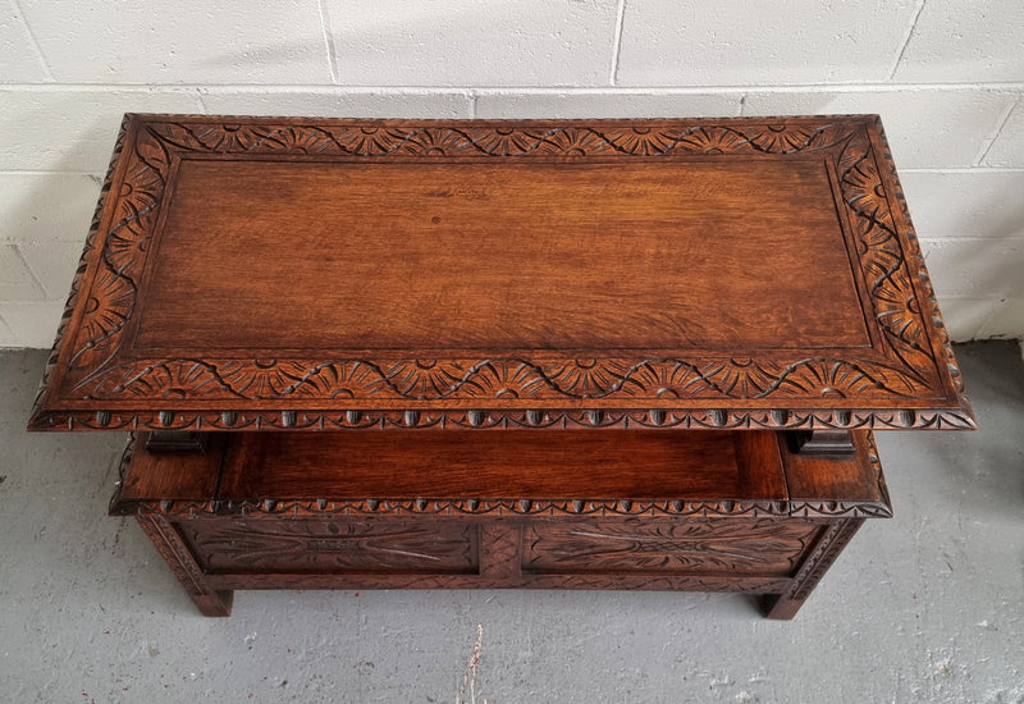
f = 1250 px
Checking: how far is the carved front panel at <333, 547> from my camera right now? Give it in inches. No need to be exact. Its depth is about 67 in.
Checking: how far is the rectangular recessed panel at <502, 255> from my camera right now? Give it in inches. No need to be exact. Its depth is about 61 in.
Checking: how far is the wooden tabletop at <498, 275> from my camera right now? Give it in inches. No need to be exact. Its depth is about 60 in.
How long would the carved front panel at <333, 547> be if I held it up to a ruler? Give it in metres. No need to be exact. I make the carved front panel at <333, 547> about 0.39 m.
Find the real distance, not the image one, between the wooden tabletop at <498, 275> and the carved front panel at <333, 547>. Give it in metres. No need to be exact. The distance is about 0.46 m.
